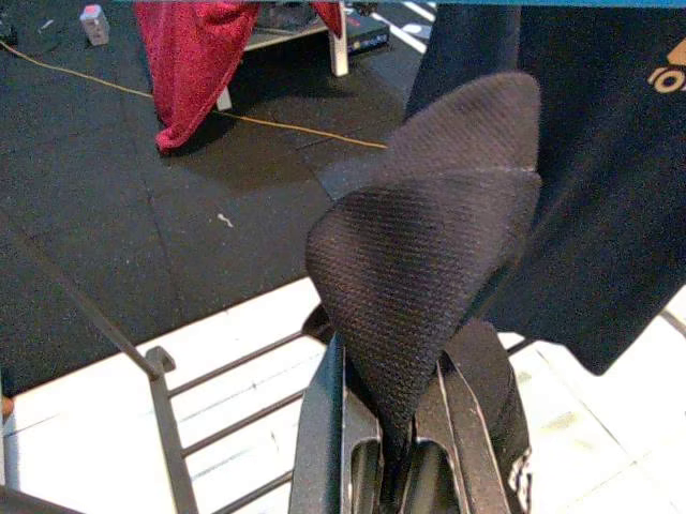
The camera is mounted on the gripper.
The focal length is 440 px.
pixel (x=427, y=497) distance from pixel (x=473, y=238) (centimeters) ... 4.1
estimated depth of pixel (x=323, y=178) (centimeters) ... 121.4
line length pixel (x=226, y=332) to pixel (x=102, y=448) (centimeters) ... 29.7
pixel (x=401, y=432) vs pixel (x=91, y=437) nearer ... pixel (x=401, y=432)
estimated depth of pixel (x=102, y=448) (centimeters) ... 76.5
